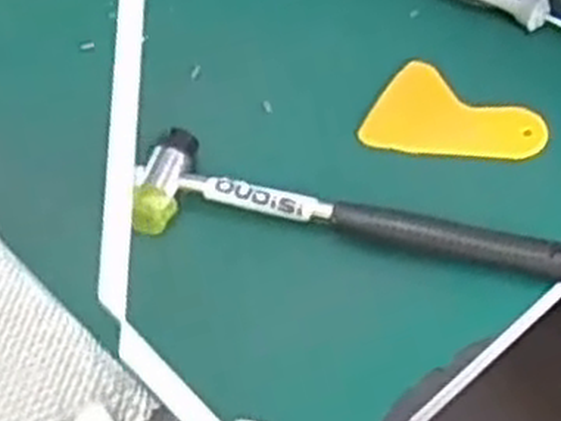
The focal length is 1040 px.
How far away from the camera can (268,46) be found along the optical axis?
0.659 meters

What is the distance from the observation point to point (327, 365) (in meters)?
0.540

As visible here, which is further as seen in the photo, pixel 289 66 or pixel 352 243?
pixel 289 66

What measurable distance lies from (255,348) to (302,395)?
3.7cm

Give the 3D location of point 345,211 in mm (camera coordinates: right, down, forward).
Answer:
(36, 0, 563)

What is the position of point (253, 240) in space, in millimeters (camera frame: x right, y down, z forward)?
(-14, 16, 572)

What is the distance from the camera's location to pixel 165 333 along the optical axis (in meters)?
0.564

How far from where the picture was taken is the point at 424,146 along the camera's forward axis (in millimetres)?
603

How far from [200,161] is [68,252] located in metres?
0.114

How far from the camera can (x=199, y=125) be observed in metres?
0.618

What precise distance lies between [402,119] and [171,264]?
6.25 inches

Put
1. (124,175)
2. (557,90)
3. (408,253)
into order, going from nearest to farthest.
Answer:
1. (124,175)
2. (408,253)
3. (557,90)

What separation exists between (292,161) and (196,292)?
9.5 cm

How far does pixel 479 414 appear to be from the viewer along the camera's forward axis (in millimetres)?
1333

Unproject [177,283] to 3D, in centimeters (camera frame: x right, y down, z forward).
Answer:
(-5.5, 4.0, 57.4)

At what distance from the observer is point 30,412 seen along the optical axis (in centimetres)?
47.6

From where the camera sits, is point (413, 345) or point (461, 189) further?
point (461, 189)

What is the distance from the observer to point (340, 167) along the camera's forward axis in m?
0.597

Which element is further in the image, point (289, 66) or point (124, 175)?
point (289, 66)

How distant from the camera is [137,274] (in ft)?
1.893

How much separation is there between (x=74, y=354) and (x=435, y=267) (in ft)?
0.608

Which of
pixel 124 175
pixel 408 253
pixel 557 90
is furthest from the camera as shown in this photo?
pixel 557 90
